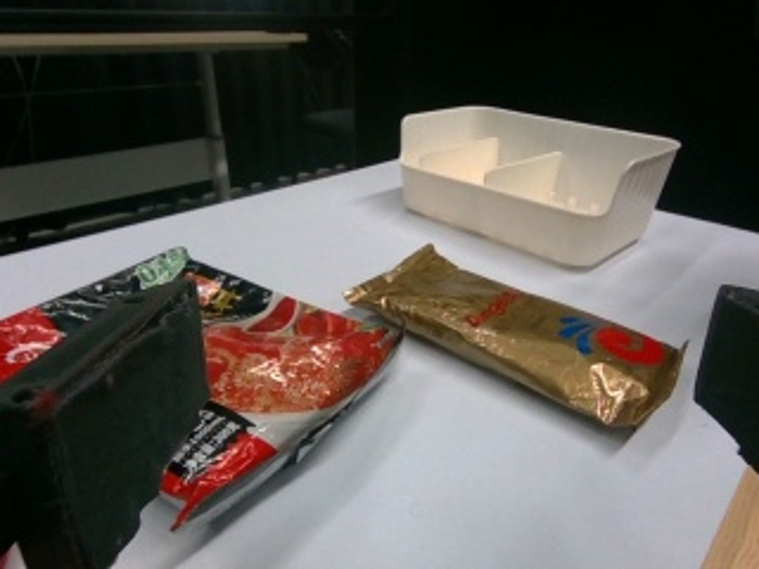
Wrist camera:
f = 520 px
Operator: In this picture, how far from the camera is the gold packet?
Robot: 27.2 centimeters
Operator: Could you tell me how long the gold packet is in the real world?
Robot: 19.3 centimeters
